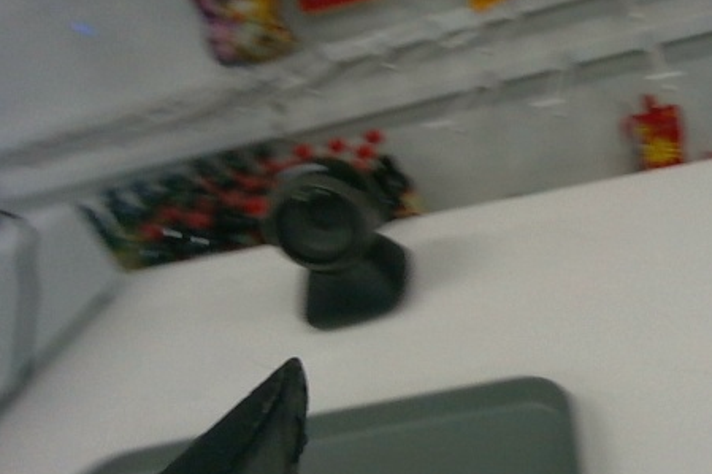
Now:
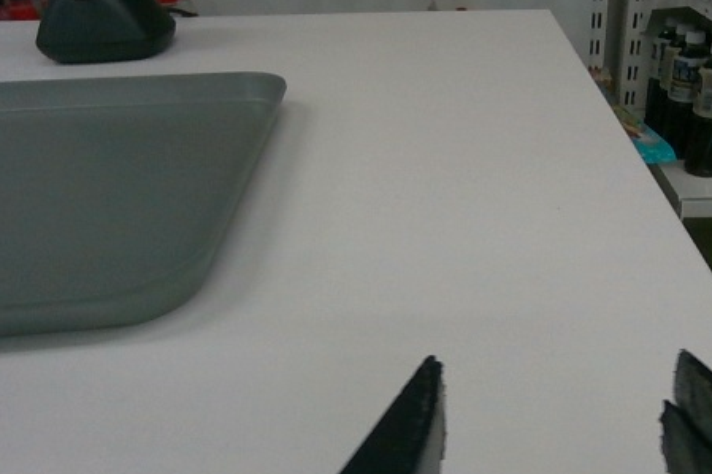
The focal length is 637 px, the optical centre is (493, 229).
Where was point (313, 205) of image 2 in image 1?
out of view
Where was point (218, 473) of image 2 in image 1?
out of view
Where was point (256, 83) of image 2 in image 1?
[535, 387]
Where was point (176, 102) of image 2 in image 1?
[458, 415]
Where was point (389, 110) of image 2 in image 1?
[685, 401]
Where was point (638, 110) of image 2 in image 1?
out of view
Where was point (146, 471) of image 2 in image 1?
out of view
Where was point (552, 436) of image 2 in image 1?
out of view
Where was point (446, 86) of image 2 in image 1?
out of view
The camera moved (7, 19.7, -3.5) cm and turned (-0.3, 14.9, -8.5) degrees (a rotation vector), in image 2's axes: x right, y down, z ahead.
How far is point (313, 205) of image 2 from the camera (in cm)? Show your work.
In image 1: out of view, so can't triangulate
Depth by eye: about 32.0 cm
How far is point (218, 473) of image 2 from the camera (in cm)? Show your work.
In image 1: out of view, so can't triangulate
Depth by eye: about 17.8 cm
